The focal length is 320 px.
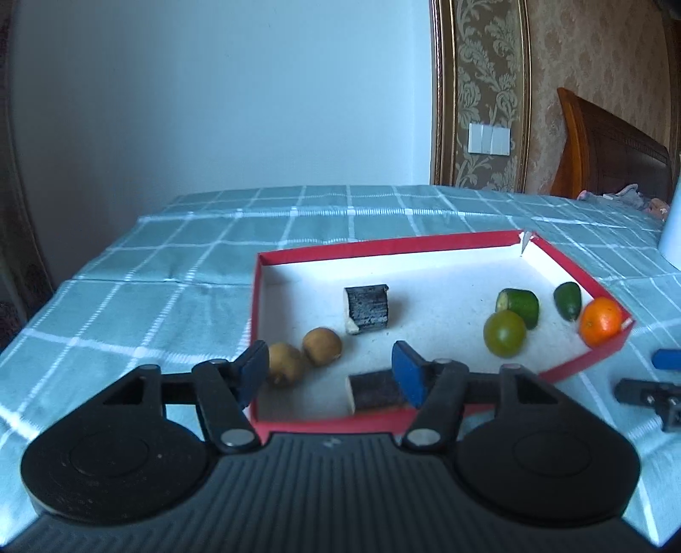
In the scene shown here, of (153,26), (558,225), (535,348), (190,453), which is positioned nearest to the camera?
(190,453)

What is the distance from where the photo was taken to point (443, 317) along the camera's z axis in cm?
24.7

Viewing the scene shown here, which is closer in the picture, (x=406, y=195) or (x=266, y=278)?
(x=266, y=278)

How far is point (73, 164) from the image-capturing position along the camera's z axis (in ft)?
1.989

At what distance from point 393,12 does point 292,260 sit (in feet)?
2.607

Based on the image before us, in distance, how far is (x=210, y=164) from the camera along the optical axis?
28.68 inches

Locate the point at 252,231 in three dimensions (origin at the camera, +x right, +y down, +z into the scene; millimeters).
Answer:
(-108, -53, 424)

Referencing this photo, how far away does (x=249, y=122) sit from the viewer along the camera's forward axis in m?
0.706

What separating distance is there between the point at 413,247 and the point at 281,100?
0.594m

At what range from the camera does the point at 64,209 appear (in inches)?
25.39

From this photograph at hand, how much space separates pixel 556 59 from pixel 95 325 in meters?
1.458

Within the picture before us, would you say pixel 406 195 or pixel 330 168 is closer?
pixel 406 195

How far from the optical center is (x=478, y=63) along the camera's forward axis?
2.230ft

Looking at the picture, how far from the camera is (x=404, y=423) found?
14.1 centimetres

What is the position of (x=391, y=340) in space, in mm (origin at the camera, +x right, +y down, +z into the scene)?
(44, 52, 225)

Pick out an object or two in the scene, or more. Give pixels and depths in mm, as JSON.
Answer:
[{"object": "red tray", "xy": [447, 241], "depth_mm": 314}]

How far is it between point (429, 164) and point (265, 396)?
30.75 inches

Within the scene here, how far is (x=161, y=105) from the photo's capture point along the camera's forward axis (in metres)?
0.624
